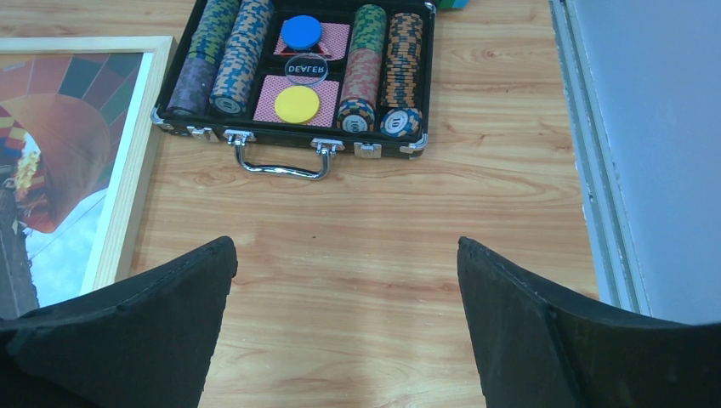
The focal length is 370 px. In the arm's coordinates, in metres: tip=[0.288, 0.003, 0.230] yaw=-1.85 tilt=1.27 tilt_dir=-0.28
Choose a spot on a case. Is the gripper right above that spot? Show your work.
Case: pixel (239, 131)
Going straight down, the gripper lands at: (354, 308)
Gap right in the picture ≈ -0.119 m
Gap up in the picture ≈ 0.176 m
Picture right, in the arm's axes = (cos(yaw), sin(yaw)) = (cos(-1.85), sin(-1.85)) = (-0.276, -0.961)
Picture up, in the arm's axes = (-sin(yaw), cos(yaw)) = (0.961, -0.276)
Move = gap right × picture right + gap up × picture up = -0.119 × (-0.276, -0.961) + 0.176 × (0.961, -0.276) = (0.202, 0.066) m
Goal = tip + move = (0.288, 0.003) + (0.202, 0.066) = (0.490, 0.069) m
Length of the move = √(0.202² + 0.066²) = 0.213 m
Lined up (within 0.02 m)? 0.213 ≥ 0.02, so no
